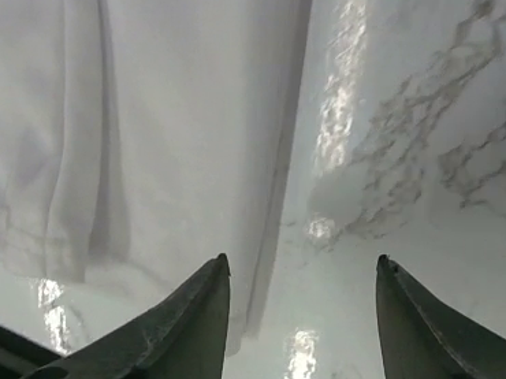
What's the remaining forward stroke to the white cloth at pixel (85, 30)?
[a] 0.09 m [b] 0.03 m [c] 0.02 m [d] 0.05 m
[a]
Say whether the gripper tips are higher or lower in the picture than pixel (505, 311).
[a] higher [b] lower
[a]
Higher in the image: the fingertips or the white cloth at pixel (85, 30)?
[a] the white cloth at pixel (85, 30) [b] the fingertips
[a]
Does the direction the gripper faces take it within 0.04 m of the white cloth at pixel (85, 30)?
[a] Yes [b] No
[b]
